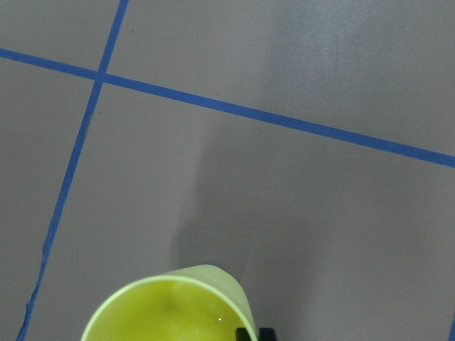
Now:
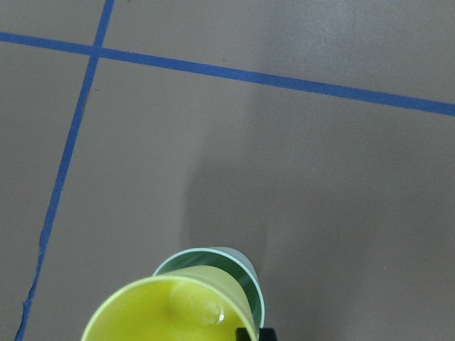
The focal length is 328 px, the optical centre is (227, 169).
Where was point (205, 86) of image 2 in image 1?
[199, 116]
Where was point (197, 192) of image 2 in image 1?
[187, 212]
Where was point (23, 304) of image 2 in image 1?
[26, 305]
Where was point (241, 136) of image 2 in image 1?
[229, 164]
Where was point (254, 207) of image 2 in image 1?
[237, 229]
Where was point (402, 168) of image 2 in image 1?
[369, 202]
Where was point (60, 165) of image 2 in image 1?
[63, 180]
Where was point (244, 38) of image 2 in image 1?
[236, 75]
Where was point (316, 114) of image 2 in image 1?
[297, 149]
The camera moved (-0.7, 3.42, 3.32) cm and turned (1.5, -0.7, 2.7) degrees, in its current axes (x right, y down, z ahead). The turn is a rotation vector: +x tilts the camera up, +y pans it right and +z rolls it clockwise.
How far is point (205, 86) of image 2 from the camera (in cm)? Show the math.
Same point in image 1: (199, 116)
Lens distortion: small
Corrected for the turn = (199, 116) rotated by (-1.5, 0.7, -2.7) degrees = (201, 126)
Disparity in y = 126 − 86 = 40 px
Pixels from centre = 126 − 169 = -43 px
Depth = (focal length × move down − pixels from centre × move ahead) ÷ disparity = (328 × 3.42 − (-43) × 3.32) ÷ 40 = (1121.76 − (-142.76)) ÷ 40 = 1264.52 ÷ 40 = 31.6 cm
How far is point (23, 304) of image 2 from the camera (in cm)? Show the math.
Same point in image 1: (26, 305)
Lens distortion: small
Corrected for the turn = (26, 305) rotated by (-1.5, 0.7, -2.7) degrees = (36, 323)
Disparity in y = 323 − 304 = 19 px
Pixels from centre = 323 − 169 = 154 px
Depth = (focal length × move down − pixels from centre × move ahead) ÷ disparity = (328 × 3.42 − 154 × 3.32) ÷ 19 = (1121.76 − 511.28) ÷ 19 = 610.48 ÷ 19 = 32.1 cm
